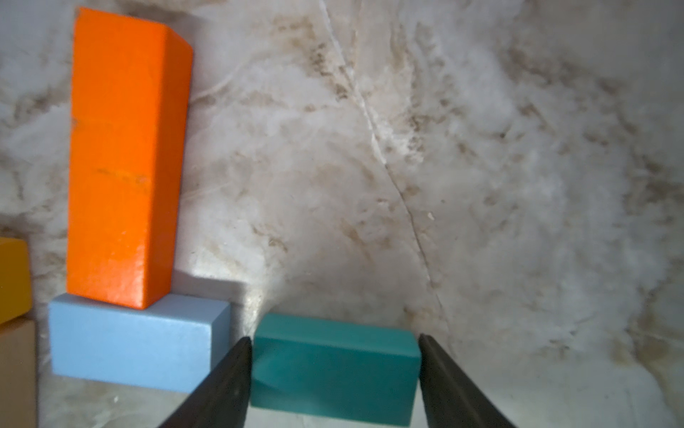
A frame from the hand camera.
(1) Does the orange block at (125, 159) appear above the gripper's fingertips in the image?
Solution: yes
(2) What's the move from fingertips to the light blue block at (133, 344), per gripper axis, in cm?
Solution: 7.3 left, then 1.0 up, then 0.6 back
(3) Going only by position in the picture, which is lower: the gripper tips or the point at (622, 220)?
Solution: the gripper tips
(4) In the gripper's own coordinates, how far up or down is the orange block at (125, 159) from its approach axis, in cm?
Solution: 6.7 up
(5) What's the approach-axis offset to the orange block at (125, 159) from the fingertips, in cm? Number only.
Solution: 1.4
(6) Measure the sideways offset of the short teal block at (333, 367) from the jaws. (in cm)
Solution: 0.2 left
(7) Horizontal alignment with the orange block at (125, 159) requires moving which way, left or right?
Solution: left
